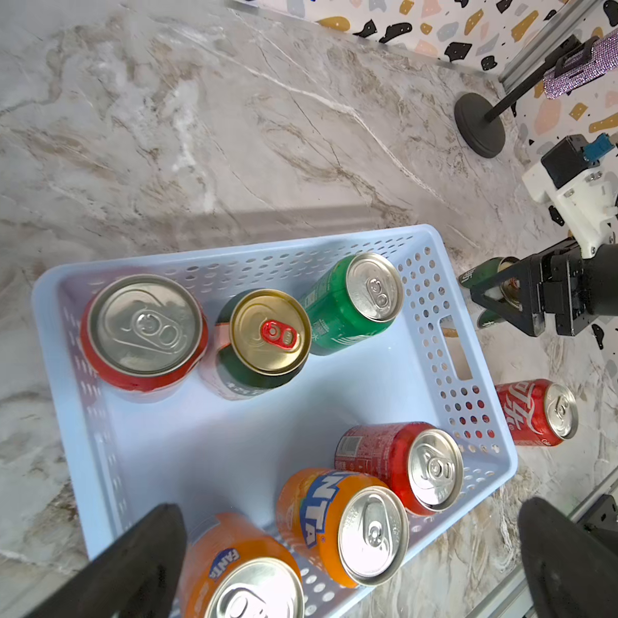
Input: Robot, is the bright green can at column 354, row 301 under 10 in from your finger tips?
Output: yes
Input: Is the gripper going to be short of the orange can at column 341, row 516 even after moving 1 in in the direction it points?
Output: yes
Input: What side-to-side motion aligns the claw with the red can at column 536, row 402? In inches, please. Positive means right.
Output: +7.4
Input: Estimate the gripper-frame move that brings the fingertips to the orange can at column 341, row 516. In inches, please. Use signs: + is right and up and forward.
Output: [-0.2, -4.4, +3.1]
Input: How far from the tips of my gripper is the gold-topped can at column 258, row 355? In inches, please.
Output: 5.3
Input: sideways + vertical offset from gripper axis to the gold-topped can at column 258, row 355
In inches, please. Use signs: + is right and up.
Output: [-2.2, -1.0]
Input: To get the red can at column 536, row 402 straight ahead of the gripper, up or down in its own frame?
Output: down
